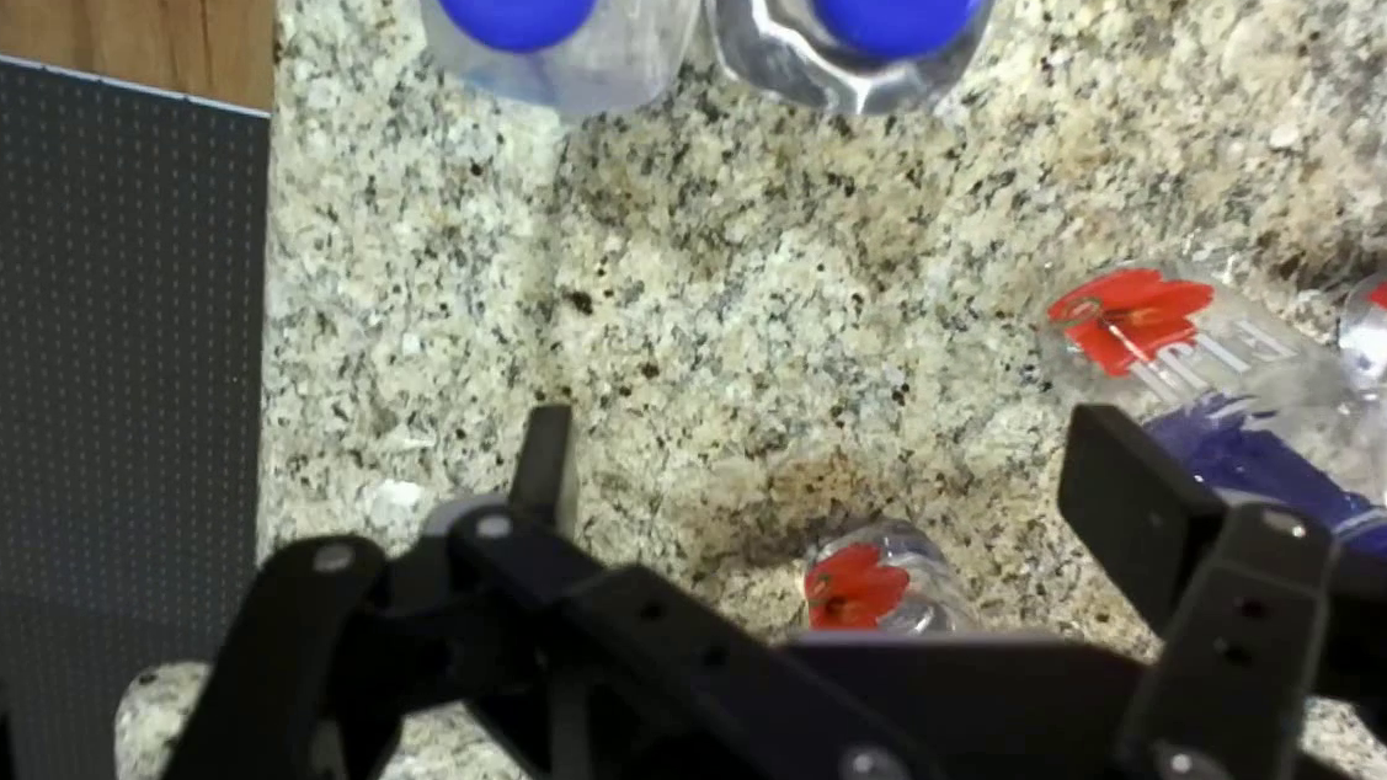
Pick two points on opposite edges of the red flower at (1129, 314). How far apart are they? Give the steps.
Actual span ≈ 4.4 cm
Endpoints: (1077, 345), (1187, 281)
Span in pixels = √((1187 − 1077)² + (345 − 281)²) = 127 px
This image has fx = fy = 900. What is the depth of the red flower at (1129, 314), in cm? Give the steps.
Distance = focal length × actual span ÷ span in pixels = 900 × 4.4 ÷ 127 = 31.2 cm
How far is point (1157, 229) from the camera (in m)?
0.351
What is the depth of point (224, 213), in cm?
127.0
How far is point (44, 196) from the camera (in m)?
1.271
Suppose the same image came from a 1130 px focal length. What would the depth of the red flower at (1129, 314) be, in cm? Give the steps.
Distance = focal length × actual span ÷ span in pixels = 1130 × 4.4 ÷ 127 = 39.1 cm
